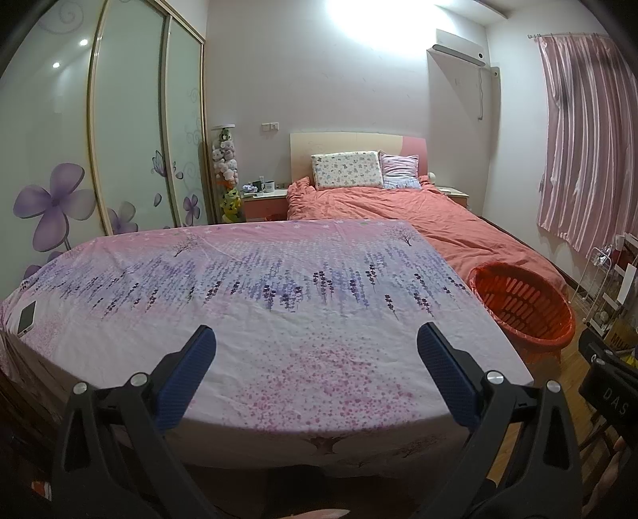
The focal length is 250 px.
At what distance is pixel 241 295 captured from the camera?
0.387 metres

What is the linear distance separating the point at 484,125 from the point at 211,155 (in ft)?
10.952

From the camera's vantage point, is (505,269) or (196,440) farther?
(505,269)

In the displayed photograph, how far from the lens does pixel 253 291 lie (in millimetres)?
399

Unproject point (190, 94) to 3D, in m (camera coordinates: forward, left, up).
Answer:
(1.637, 1.170, 1.521)

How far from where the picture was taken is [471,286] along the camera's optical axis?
411mm

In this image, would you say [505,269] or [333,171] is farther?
[333,171]

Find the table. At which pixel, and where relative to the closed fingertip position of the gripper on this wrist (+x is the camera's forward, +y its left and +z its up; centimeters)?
(279,319), offset (20.6, 5.3, -4.8)

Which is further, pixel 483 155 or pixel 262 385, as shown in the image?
pixel 483 155

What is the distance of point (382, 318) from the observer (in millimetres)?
334

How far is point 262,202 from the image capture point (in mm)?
2202

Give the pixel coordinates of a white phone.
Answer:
(27, 317)

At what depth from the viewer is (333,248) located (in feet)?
1.776

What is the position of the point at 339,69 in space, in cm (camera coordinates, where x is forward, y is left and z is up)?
(196.0, -22.2, 197.2)

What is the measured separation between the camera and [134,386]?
2.30 inches

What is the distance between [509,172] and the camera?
221.0cm

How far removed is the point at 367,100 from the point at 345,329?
2.587 m

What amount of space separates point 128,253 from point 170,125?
1.418 metres

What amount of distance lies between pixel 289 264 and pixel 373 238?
0.744 ft
